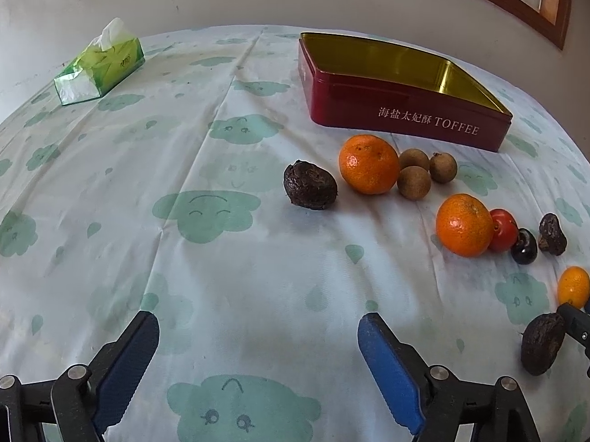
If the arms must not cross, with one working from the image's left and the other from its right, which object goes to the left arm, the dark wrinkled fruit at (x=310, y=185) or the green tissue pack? The green tissue pack.
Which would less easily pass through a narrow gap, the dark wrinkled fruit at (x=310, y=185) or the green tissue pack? The green tissue pack.
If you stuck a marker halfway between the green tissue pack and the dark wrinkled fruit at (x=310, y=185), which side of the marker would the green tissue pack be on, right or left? Left.
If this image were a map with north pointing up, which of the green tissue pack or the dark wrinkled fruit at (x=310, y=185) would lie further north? The green tissue pack.
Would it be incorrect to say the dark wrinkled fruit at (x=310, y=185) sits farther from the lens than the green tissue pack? Yes.
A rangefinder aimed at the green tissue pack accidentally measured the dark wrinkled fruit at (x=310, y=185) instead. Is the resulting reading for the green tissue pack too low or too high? Too low.
